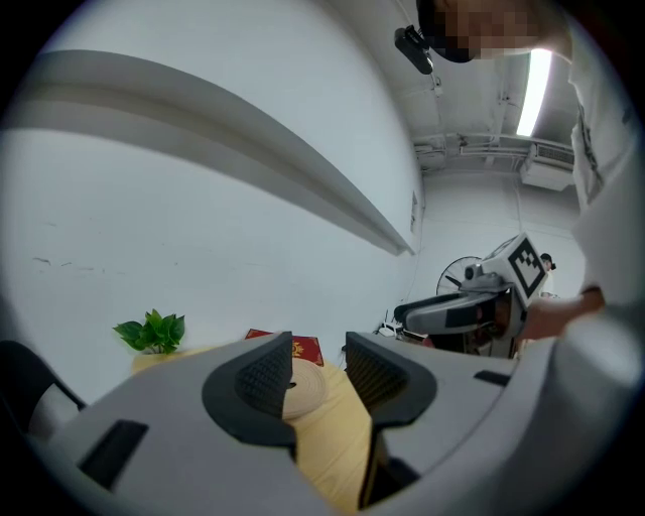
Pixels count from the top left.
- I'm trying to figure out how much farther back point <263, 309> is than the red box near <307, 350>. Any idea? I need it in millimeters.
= 93
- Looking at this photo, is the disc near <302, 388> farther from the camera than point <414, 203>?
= No
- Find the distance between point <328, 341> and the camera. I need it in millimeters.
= 1003
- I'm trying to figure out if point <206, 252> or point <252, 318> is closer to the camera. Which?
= point <206, 252>
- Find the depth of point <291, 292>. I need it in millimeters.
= 700
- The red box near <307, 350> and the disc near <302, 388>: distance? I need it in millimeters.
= 196
